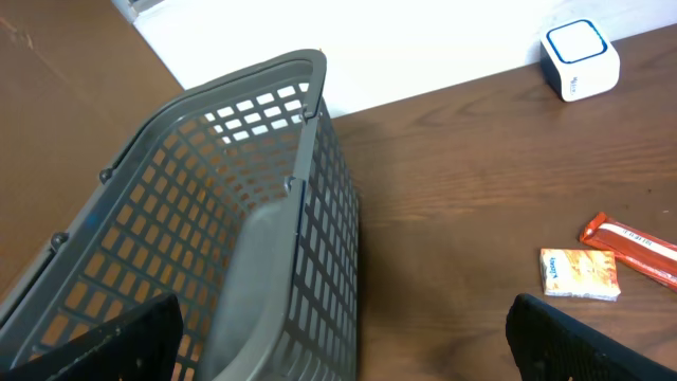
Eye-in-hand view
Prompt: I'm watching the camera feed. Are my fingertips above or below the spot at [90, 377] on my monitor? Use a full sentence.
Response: In the picture, the fingertips are above the spot at [90, 377].

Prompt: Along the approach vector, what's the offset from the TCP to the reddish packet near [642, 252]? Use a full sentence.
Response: Projected onto the approach axis, the distance from the fingertips to the reddish packet near [642, 252] comes to 9.6 in.

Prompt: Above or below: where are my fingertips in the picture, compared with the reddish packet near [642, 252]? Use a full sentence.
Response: The fingertips appear below the reddish packet near [642, 252] in the picture.

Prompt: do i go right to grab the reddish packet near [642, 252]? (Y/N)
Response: Y

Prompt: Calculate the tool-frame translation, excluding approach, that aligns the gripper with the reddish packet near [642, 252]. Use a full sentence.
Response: The sideways and vertical offset from the gripper's axis to the reddish packet near [642, 252] is 13.4 in right and 6.3 in down.

